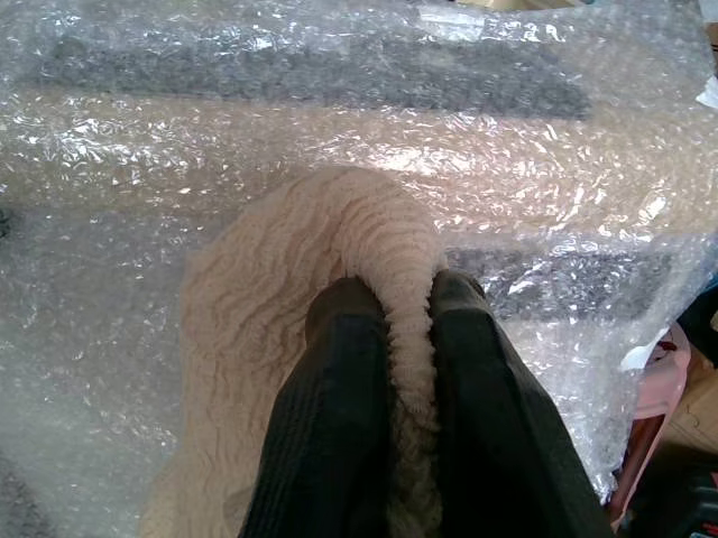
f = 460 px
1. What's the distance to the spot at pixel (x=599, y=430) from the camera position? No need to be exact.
0.32 metres.
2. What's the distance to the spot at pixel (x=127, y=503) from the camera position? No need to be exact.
0.31 metres.
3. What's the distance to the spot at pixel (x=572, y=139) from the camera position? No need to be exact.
0.23 metres.
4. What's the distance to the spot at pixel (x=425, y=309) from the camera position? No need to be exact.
0.07 metres.
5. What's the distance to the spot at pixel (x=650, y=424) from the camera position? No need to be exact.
0.79 metres.
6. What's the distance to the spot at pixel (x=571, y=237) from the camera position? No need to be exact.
0.25 metres.
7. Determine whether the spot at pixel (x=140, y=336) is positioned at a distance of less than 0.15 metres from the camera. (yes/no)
No.
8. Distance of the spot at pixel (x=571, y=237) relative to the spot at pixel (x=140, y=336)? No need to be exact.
0.25 metres.
